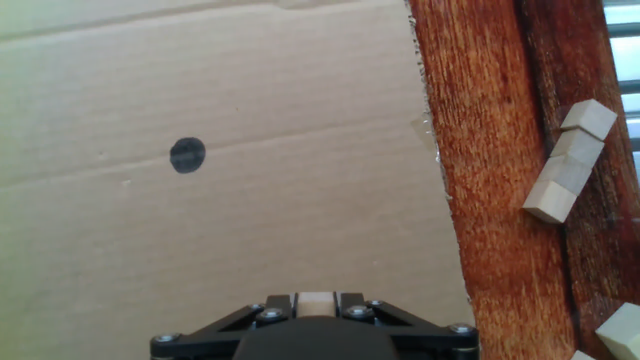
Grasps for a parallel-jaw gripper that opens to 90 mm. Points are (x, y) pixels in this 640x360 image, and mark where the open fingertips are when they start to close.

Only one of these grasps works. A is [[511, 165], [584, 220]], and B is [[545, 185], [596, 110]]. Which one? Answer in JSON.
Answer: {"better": "A", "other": "finger_hits_object"}

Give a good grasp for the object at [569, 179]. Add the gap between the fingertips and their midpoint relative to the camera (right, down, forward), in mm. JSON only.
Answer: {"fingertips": [[535, 148], [592, 179]], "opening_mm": 44, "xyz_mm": [158, -8, 298]}

